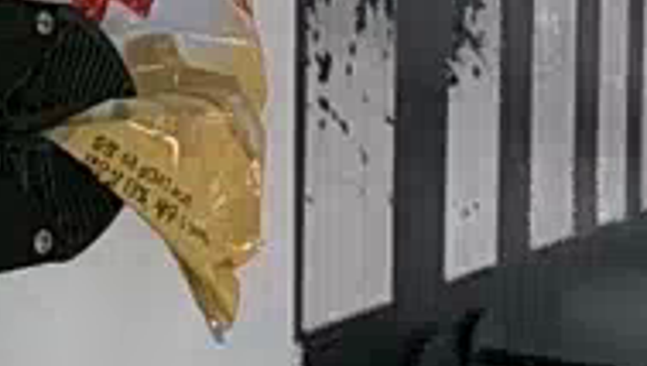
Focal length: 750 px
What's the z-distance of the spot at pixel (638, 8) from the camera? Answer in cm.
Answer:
425.4
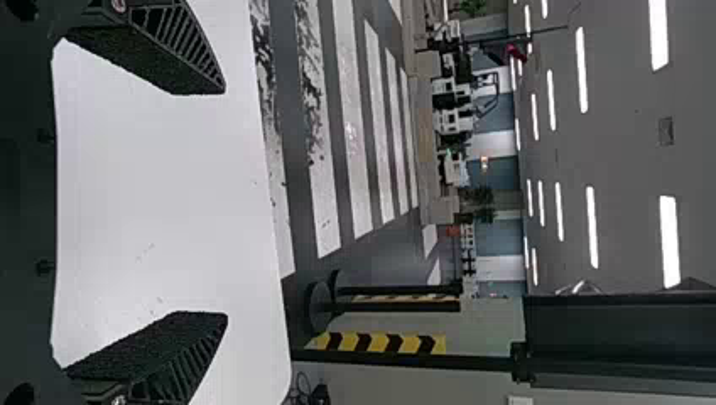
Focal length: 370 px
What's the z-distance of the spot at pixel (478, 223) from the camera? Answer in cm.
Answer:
1335.3
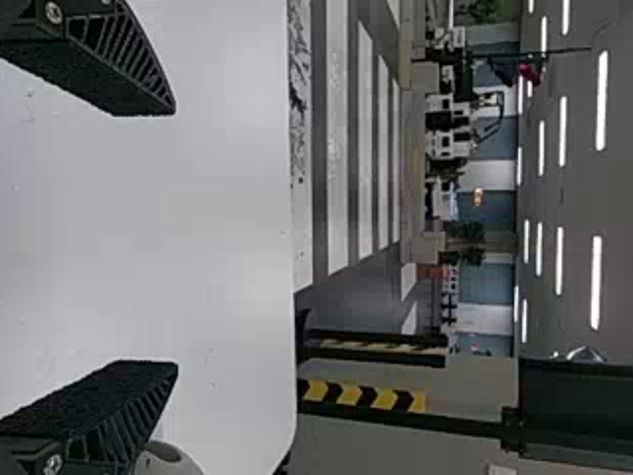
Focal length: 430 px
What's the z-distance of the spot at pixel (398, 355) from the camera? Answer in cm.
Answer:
217.9
